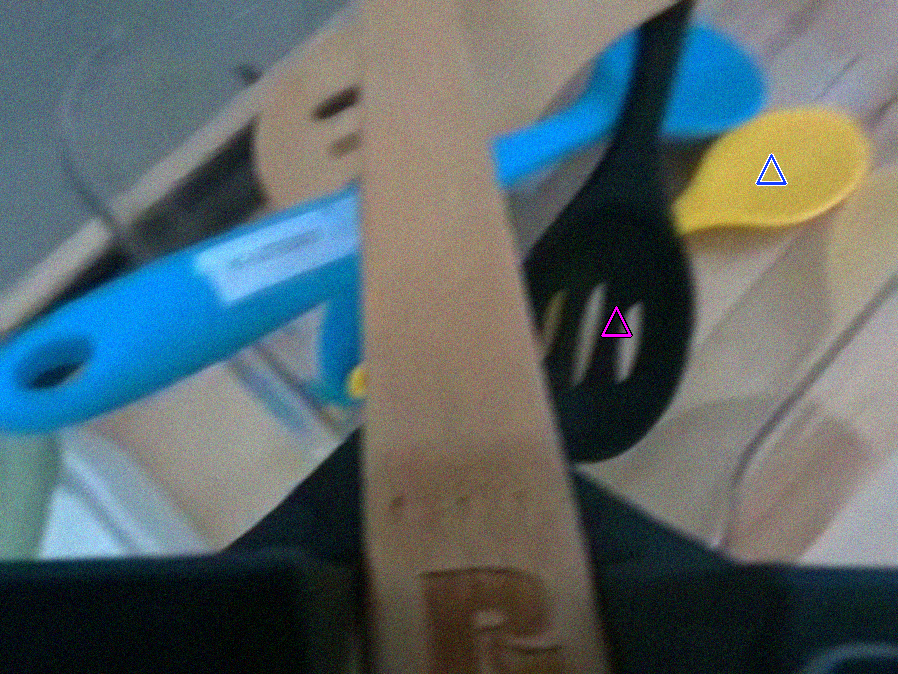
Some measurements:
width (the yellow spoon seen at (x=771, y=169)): 6 centimetres
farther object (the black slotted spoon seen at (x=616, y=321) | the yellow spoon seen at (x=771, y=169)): The yellow spoon
